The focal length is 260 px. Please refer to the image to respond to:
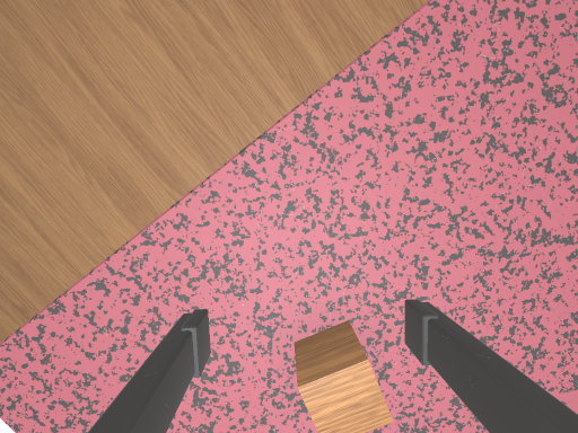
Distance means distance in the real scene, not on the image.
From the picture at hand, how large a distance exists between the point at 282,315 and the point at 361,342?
0.07 metres

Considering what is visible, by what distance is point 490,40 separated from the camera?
0.650 feet

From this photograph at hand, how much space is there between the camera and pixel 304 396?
175 mm

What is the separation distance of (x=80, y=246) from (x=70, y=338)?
2.766ft

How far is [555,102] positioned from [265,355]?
0.31 m

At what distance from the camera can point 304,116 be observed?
0.660 ft

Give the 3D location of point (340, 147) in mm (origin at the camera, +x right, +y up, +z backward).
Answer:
(40, 54, -205)

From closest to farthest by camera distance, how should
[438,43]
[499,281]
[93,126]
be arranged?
[438,43]
[499,281]
[93,126]

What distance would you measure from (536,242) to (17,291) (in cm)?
133.7

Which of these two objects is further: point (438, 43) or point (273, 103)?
point (273, 103)

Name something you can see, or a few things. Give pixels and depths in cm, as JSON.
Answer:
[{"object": "block", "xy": [339, 382], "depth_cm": 17.4}]

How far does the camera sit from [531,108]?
0.20 metres

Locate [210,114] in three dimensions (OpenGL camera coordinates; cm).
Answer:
(-25.1, 32.7, -84.3)

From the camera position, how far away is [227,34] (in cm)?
81.5

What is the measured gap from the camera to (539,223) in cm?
21.7

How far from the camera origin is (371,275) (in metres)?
0.22

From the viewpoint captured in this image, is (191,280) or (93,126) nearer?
(191,280)

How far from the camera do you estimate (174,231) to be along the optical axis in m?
0.21
